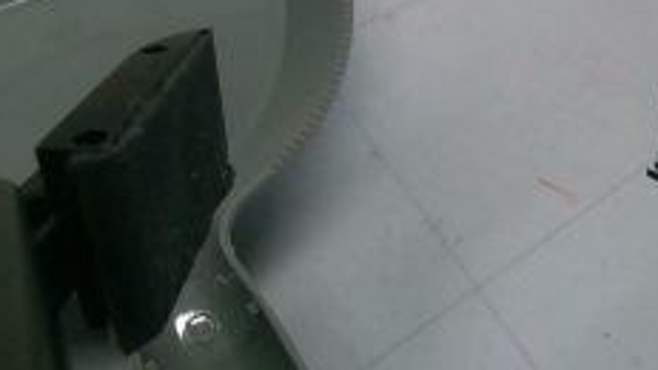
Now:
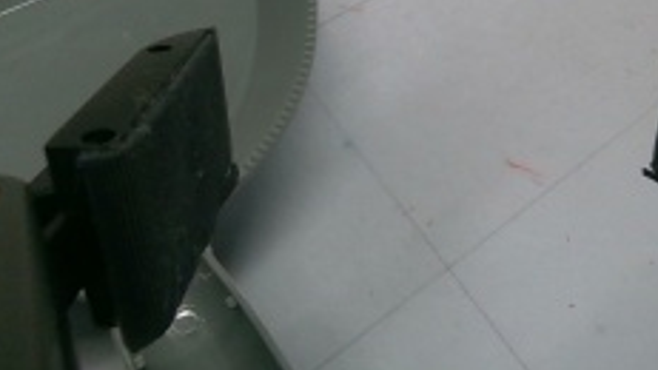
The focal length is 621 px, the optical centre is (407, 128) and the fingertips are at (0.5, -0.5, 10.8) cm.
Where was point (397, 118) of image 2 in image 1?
[427, 129]
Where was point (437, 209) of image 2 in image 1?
[466, 225]
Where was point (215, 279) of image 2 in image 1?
[237, 283]
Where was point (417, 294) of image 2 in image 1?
[444, 314]
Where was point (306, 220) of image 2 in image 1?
[330, 231]
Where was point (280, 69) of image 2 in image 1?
[308, 73]
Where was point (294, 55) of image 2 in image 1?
[325, 61]
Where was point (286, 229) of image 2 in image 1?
[309, 239]
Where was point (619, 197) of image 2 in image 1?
[656, 224]
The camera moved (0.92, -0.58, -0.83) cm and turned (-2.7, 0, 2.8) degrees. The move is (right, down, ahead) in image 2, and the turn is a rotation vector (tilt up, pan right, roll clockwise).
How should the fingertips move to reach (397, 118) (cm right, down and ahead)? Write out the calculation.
Match in image 1: (427, 129)
Lens distortion: small
Without the rotation = (427, 129) rotated by (2.7, 0, -2.8) degrees = (426, 99)
Shift in x = 426 − 397 = 29 px
Pixels from centre = 426 − 407 = 19 px
Depth = (focal length × move right − pixels from centre × move ahead) / shift = (621 × 0.92 − 19 × (-0.83)) / 29 = (571.32 − (-15.77)) / 29 = 587.09 / 29 = 20.2 cm
Right of the camera = (x − centre x) × depth / focal length = (397 − 407) × 20.2 / 621 = -0.3 cm
Down from the camera = (y − centre y) × depth / focal length = (118 − 128) × 20.2 / 621 = -0.3 cm
From the fingertips = (right, down, depth) − fingertips = (-0.3, -0.3, 20.2) − (0.5, -0.5, 10.8) = (-0.8, 0.2, 9.4) cm
Between the fingers? no
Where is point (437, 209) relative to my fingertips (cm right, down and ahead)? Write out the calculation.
Match in image 1: (466, 225)
Lens distortion: small
Without the rotation = (466, 225) rotated by (2.7, 0, -2.8) degrees = (470, 192)
Shift in x = 470 − 437 = 33 px
Pixels from centre = 470 − 407 = 63 px
Depth = (focal length × move right − pixels from centre × move ahead) / shift = (621 × 0.92 − 63 × (-0.83)) / 33 = (571.32 − (-52.29)) / 33 = 623.61 / 33 = 18.9 cm
Right of the camera = (x − centre x) × depth / focal length = (437 − 407) × 18.9 / 621 = 0.9 cm
Down from the camera = (y − centre y) × depth / focal length = (209 − 128) × 18.9 / 621 = 2.5 cm
From the fingertips = (right, down, depth) − fingertips = (0.9, 2.5, 18.9) − (0.5, -0.5, 10.8) = (0.4, 3.0, 8.1) cm
Between the fingers? no
